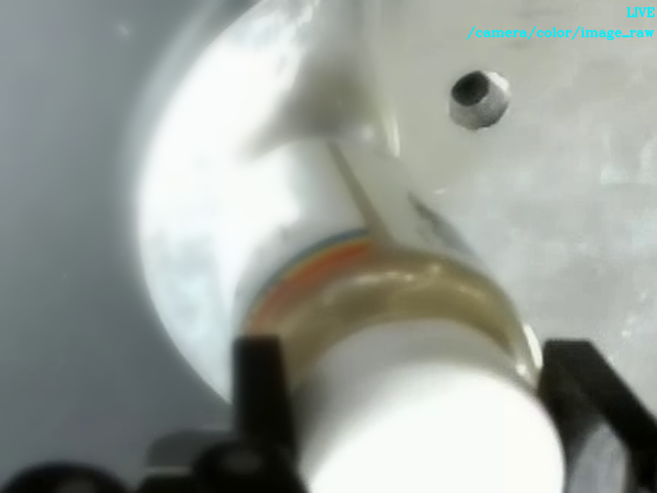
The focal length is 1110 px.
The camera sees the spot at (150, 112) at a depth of 10.9 inches.
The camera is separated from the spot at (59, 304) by 11.9 inches.
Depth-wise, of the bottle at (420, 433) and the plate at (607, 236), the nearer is the bottle.
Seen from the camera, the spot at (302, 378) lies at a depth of 6.4 inches.
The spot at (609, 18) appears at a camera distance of 10.3 inches.
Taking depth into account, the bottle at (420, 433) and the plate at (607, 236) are 5.9 inches apart.
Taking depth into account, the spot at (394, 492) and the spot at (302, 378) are 0.9 inches apart.
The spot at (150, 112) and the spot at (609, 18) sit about 4.4 inches from each other.
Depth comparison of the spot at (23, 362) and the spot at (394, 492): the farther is the spot at (23, 362).
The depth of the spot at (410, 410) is 6.0 inches.
